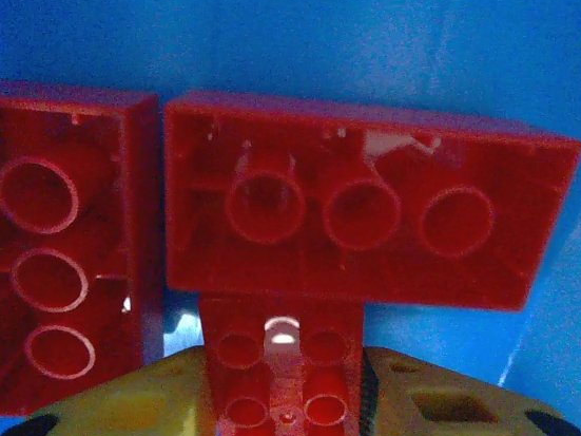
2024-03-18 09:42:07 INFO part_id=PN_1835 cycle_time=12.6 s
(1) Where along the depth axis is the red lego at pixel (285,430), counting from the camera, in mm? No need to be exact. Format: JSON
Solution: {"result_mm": 89}
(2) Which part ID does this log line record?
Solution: The part ID is PN_1835.
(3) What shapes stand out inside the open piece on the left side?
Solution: It has a row of three round, hollow tubes inside.
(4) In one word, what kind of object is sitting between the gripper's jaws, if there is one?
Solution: Brick
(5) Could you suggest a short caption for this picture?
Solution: Red toy bricks lie on a blue surface, seen from just above a gripper.
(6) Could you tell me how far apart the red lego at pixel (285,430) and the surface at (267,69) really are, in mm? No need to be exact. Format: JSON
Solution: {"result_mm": 76}
